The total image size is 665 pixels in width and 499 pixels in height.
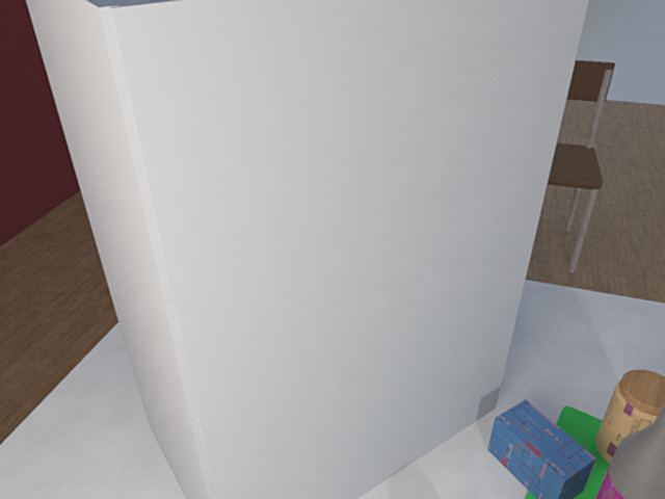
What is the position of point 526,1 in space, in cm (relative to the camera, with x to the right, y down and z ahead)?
(18.5, -23.6, 53.1)

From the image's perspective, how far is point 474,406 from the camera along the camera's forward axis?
0.882 m

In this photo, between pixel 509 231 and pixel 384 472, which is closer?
pixel 509 231

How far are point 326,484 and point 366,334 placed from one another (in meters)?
0.242

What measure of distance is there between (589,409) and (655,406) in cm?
18.4

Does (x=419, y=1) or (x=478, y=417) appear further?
(x=478, y=417)

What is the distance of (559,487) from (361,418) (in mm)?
289

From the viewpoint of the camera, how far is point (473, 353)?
798 mm

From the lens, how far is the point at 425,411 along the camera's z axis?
2.608 feet

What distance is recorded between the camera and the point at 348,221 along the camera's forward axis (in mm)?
531

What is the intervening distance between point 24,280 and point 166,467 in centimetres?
208.4

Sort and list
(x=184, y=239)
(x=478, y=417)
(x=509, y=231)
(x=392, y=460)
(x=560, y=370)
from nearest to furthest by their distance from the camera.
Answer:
(x=184, y=239)
(x=509, y=231)
(x=392, y=460)
(x=478, y=417)
(x=560, y=370)

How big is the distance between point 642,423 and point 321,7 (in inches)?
27.64

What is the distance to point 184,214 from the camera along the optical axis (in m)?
0.426

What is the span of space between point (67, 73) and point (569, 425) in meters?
0.862

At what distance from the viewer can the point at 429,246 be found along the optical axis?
2.040 ft

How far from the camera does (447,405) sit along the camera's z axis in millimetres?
827

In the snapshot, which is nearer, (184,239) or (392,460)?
(184,239)

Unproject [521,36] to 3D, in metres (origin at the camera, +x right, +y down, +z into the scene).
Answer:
(0.186, -0.210, 0.549)

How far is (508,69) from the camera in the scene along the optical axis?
1.840ft

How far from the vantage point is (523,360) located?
102.6cm

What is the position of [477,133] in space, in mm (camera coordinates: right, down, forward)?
(151, -120, 579)

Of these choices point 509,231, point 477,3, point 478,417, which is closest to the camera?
point 477,3
